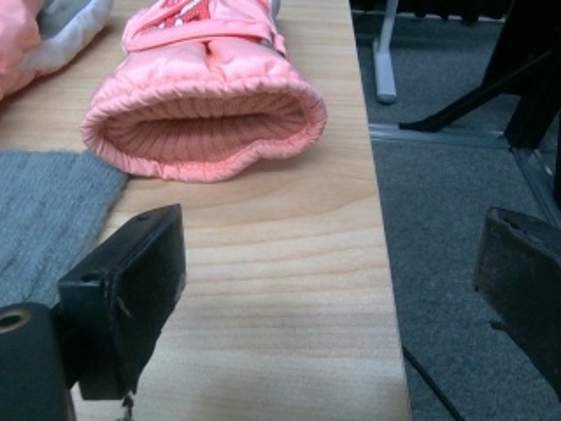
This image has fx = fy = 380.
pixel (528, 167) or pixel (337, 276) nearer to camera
pixel (337, 276)
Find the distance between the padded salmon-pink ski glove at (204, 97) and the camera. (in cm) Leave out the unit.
14.4
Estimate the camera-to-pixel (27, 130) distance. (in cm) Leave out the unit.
20.4
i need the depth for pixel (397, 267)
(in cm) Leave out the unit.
88.7
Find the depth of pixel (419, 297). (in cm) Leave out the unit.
83.3
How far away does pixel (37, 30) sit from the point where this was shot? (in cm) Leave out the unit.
21.9
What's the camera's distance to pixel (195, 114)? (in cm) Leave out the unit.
15.7
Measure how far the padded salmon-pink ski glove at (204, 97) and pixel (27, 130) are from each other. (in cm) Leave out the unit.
12.1
